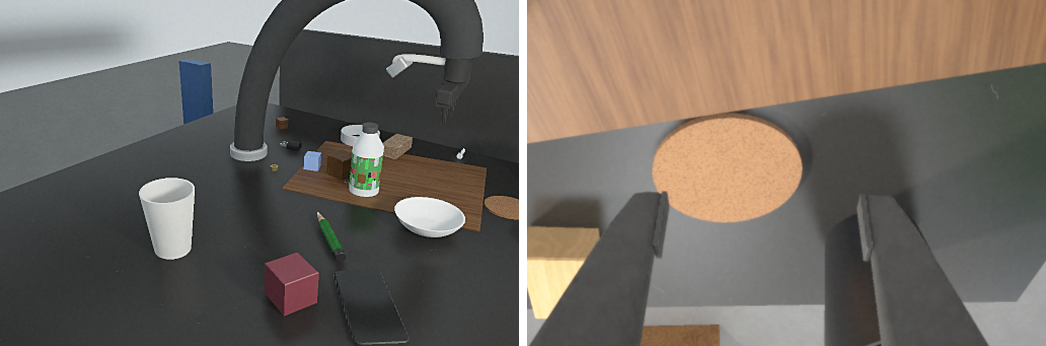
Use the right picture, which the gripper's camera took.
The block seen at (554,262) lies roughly 25.2cm from the fingertips.
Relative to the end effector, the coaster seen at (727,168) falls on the left.
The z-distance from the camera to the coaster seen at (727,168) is 32.6cm.
